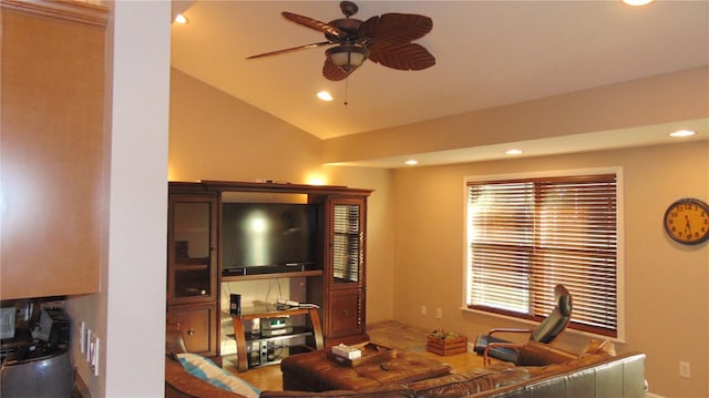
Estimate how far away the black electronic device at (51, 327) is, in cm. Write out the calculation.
Opposite edges: (51, 308), (51, 346)
Physical span ≈ 16.1 cm
Span in the image = 346 - 308 = 38 px
Focal length ≈ 490 px
Distance = focal length * physical span / span in the image = 490 * 16.1 / 38 = 207.6 cm
